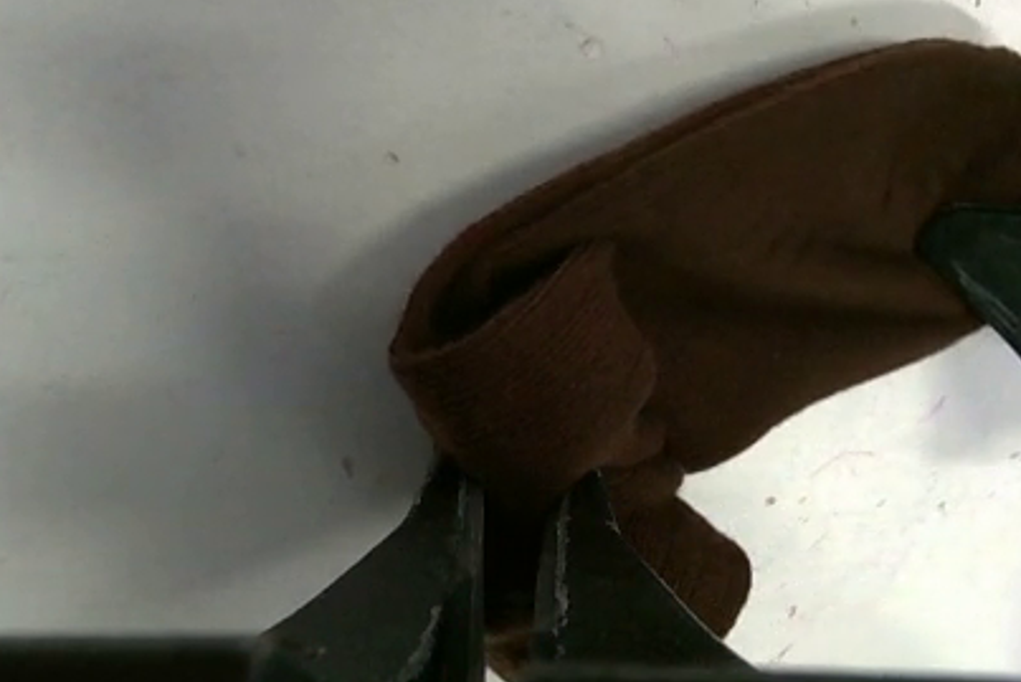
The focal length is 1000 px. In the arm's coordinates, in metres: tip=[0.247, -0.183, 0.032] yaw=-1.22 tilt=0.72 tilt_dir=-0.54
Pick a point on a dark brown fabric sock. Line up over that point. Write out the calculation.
Dark brown fabric sock: at (718, 275)
Where the gripper would land: (450, 398)
Offset right in the picture ≈ 0.047 m
Offset up in the picture ≈ 0.017 m
Picture right, in the arm's axes = (cos(yaw), sin(yaw)) = (cos(-1.22), sin(-1.22)) = (0.344, -0.939)
Picture up, in the arm's axes = (-sin(yaw), cos(yaw)) = (0.939, 0.344)
Move = offset right × picture right + offset up × picture up = 0.047 × (0.344, -0.939) + 0.017 × (0.939, 0.344) = (0.032, -0.038) m
Goal = tip + move = (0.247, -0.183) + (0.032, -0.038) = (0.279, -0.221) m
Distance to move = √(0.032² + (-0.038)²) = 0.050 m
Lined up before the move (within 0.02 m)? 0.050 ≥ 0.02, so no
